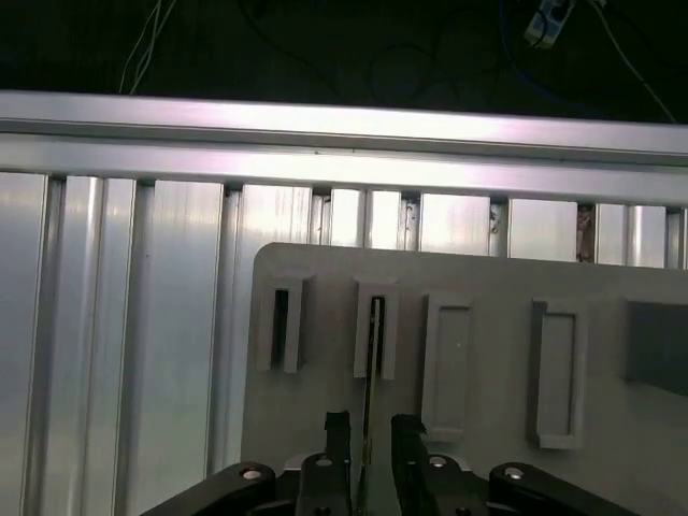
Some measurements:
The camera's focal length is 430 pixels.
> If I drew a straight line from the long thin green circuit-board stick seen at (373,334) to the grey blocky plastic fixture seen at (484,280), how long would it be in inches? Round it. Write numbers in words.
two inches
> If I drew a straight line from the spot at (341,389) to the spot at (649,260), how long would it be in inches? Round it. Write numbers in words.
six inches
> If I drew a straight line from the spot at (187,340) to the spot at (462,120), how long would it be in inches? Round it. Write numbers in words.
six inches
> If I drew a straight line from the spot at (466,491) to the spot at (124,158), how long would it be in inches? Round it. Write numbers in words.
seven inches
